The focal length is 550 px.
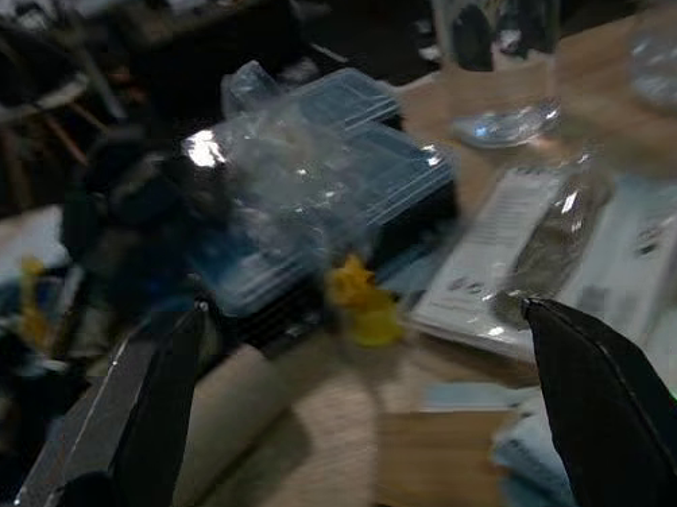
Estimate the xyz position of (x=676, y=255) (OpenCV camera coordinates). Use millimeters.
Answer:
(173, 1, 283)

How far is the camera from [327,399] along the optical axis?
28.8 cm

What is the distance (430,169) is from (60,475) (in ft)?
0.962

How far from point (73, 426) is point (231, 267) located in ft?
0.807

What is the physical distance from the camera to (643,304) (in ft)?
0.860

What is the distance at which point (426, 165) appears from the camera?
335mm

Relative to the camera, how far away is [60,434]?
0.068m

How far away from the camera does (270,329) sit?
1.019 ft

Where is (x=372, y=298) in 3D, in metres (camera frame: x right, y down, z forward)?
(0.018, 0.024, 0.288)

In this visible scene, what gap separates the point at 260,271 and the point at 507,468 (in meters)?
0.158

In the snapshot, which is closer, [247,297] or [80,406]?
[80,406]

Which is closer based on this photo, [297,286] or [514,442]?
[514,442]

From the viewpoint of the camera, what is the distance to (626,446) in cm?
7.4

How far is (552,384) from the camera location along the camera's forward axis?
97 millimetres

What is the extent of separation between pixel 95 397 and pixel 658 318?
254mm

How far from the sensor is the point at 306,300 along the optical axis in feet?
1.029

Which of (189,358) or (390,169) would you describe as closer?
(189,358)
